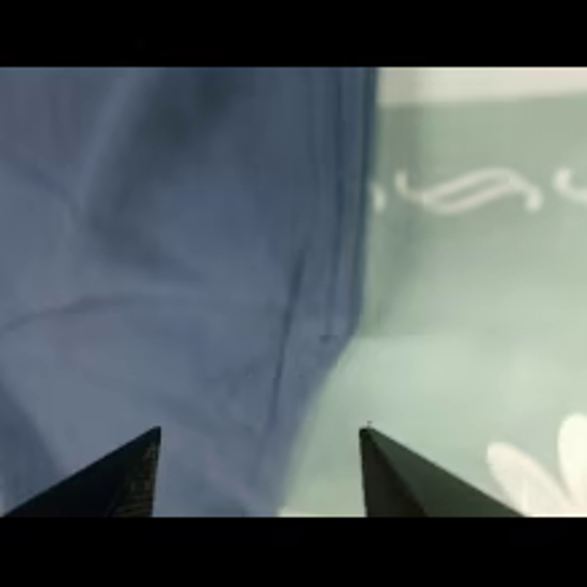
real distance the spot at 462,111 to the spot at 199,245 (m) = 0.083
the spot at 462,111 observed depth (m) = 0.139
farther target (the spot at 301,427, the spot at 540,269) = spot at 301,427
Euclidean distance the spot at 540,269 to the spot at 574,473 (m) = 0.059
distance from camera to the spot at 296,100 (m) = 0.153
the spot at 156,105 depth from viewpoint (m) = 0.169
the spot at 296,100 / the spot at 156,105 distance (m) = 0.042
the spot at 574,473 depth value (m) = 0.167
